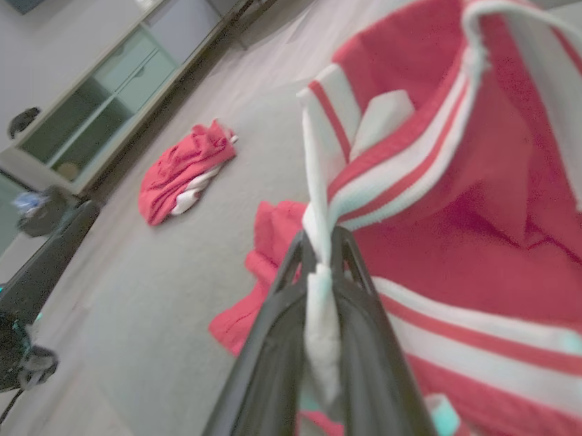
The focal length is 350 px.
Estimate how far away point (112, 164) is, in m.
2.338
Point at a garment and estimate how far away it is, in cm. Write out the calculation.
Location: (192, 160)
Opposite edges: (144, 216), (225, 127)
Apparent span = sqrt((225 - 144)**2 + (216 - 127)**2) = 120 px
Actual span ~ 16.4 cm
Distance = focal length * actual span / apparent span = 350 * 16.4 / 120 = 47.8 cm
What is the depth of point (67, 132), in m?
1.876
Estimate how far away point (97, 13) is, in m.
2.118
